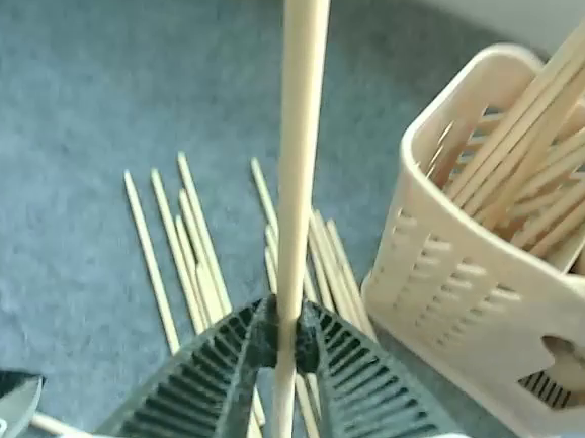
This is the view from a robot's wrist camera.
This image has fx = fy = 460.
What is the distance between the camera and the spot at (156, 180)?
35.0 cm
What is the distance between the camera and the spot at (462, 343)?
23.5 cm
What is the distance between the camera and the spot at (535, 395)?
22.2 cm
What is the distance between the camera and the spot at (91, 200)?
34.5 cm
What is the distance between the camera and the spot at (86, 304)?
30.9 cm
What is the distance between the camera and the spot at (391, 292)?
25.7 cm
